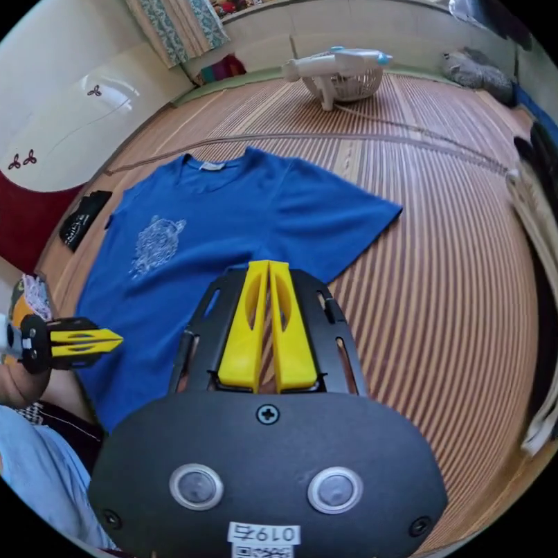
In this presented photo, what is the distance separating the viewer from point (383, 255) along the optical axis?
0.33m

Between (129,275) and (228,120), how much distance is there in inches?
35.55

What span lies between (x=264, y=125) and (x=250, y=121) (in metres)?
0.12

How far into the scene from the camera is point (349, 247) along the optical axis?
350mm

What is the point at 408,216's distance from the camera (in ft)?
1.13

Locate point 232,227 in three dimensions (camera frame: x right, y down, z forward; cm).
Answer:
(-11.3, -12.4, 44.9)

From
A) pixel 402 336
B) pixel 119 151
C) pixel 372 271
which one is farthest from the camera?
pixel 119 151

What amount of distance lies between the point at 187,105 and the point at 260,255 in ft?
7.05

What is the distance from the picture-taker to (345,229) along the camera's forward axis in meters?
0.36

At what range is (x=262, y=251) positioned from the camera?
1.239 ft

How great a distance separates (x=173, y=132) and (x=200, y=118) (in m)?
0.24

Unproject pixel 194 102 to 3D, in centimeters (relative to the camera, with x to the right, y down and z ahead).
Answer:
(-84.8, -177.7, 133.4)

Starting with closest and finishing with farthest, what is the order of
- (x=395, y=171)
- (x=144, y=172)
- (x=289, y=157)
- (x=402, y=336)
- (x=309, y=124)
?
(x=402, y=336) < (x=395, y=171) < (x=289, y=157) < (x=309, y=124) < (x=144, y=172)

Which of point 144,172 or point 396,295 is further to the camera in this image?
point 144,172

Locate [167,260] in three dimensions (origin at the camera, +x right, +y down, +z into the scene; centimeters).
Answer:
(-30.4, -4.7, 47.5)

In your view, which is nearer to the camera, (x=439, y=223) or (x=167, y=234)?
(x=439, y=223)

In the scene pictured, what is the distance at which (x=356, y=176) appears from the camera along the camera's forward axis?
42.1 cm

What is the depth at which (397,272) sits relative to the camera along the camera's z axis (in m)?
0.31

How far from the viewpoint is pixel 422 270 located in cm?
29.9

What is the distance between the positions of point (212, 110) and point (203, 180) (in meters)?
0.97

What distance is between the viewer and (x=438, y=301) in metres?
0.27

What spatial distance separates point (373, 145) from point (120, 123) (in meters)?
2.30

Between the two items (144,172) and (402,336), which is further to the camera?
(144,172)
